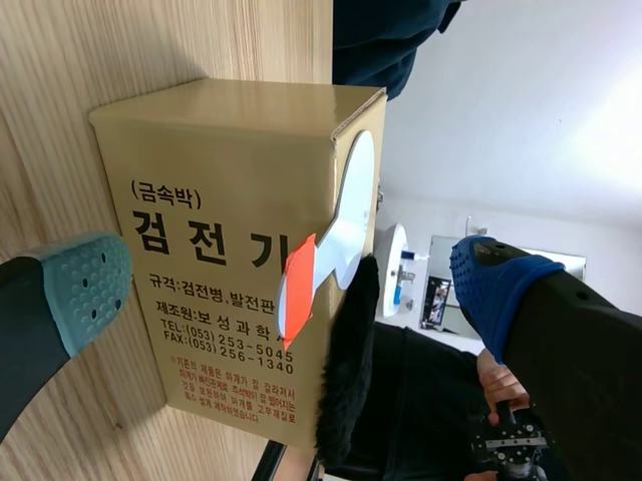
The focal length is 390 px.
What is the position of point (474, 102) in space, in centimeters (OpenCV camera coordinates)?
(53.8, -49.3, 142.0)

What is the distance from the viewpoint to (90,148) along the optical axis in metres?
0.156

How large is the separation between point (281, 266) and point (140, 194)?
6.5 cm

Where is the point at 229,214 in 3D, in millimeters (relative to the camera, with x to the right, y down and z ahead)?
(-38, -9, 150)

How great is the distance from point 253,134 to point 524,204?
91.42 inches

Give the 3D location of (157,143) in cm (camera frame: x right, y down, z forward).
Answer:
(-6.3, -3.5, 14.5)

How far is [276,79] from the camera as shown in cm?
31.3

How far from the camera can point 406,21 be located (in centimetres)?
47.0

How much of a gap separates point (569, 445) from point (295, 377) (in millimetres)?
127

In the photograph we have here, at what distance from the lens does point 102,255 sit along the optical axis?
0.304ft

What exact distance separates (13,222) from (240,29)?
0.597 ft

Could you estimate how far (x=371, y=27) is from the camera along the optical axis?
1.555 feet

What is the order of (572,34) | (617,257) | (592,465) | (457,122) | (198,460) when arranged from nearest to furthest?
1. (592,465)
2. (198,460)
3. (572,34)
4. (457,122)
5. (617,257)

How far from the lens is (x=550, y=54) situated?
1.136 meters

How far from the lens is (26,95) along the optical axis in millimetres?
130

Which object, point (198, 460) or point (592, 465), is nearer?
point (592, 465)

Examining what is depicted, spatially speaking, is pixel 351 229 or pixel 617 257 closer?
pixel 351 229

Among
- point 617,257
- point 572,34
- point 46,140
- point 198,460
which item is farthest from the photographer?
point 617,257

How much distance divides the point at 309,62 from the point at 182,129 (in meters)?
0.277

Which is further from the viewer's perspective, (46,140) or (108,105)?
(108,105)

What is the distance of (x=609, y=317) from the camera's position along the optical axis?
65mm

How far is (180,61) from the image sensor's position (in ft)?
0.658

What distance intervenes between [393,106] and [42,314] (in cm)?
160.3
